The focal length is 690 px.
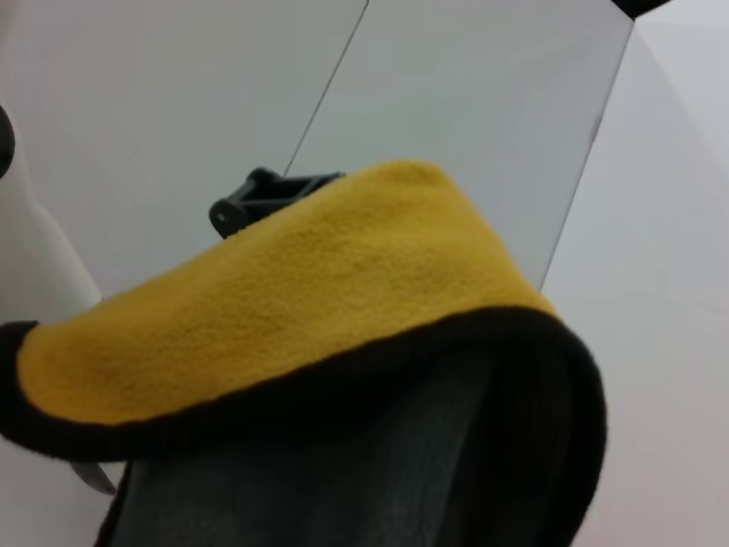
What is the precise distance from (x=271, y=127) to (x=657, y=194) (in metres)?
0.475

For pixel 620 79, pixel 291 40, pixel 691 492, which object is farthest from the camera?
pixel 620 79

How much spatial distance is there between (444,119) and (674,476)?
1.617 feet

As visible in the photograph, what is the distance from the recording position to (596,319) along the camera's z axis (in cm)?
82.3

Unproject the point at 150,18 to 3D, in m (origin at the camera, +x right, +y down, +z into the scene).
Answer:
(-0.224, -0.261, 0.706)

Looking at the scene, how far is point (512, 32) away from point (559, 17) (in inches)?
4.19

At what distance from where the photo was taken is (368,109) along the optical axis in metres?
0.827

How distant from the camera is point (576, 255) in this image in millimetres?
916

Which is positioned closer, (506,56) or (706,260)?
(706,260)

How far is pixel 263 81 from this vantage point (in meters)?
0.763

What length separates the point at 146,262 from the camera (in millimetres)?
699

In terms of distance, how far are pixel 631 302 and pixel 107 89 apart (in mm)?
604

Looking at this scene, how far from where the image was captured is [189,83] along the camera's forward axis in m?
0.724

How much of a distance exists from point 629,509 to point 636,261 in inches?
11.65

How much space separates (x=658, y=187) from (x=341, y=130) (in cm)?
39.9

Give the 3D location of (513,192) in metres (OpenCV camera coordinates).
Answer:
(0.190, -0.113, 0.933)

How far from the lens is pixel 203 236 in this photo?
72.7 centimetres

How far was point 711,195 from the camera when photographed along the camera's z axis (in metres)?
0.781

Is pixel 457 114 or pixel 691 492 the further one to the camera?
pixel 457 114

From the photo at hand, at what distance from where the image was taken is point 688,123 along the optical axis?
2.891ft

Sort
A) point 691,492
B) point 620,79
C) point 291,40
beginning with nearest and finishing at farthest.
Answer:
1. point 691,492
2. point 291,40
3. point 620,79

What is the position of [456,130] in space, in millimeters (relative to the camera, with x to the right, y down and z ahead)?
(108, -187, 891)

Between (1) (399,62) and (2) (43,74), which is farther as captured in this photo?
(1) (399,62)
